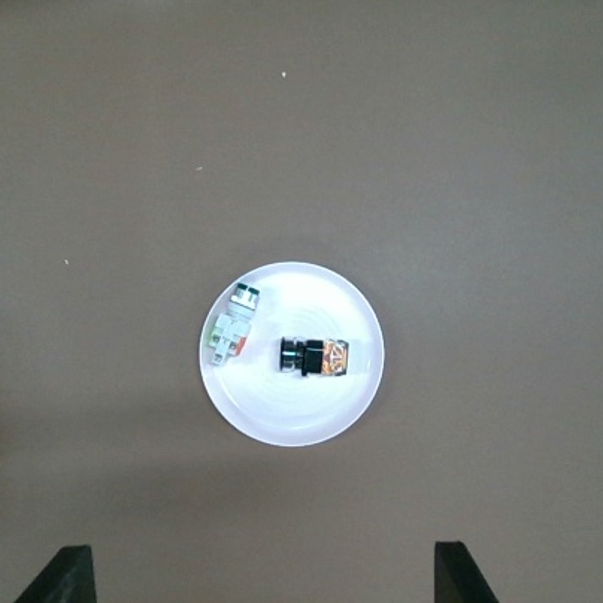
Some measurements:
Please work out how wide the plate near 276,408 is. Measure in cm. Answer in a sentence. The plate near 276,408 is roughly 18.4 centimetres across.
